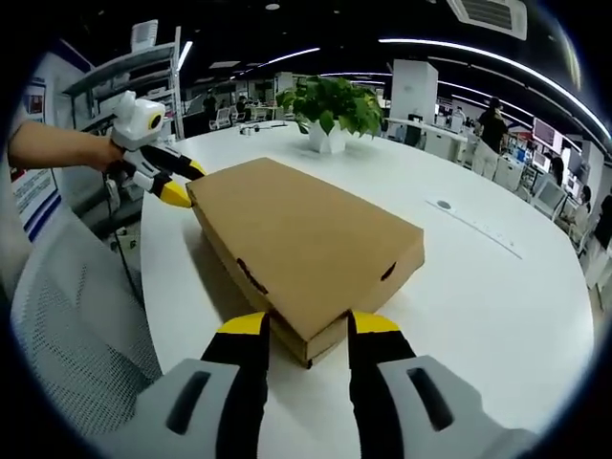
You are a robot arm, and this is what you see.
Can you see whether point 182,306 or point 328,288 is farther from the camera? Reply in plain English. -> That would be point 182,306.
Which one's nearer, point 355,118 or point 454,214? Reply in plain English. -> Closer: point 454,214
Guess how far point 413,203 is from the lens. No need to be exact. Reply in plain English. -> Somewhere near 41 centimetres.
Distance to point 444,128 exceeds distance to point 159,145 by how much? No need to be exact. Reply in plain English. -> 340 centimetres farther.
